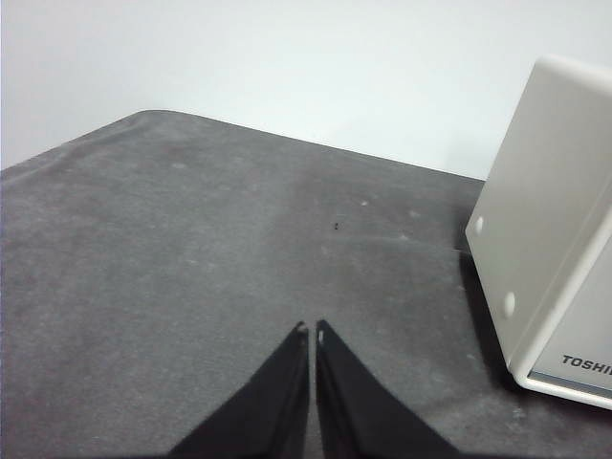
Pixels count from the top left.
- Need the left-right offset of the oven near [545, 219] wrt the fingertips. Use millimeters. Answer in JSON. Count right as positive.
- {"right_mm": 147}
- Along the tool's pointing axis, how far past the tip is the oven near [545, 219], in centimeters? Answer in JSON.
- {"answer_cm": 15.9}
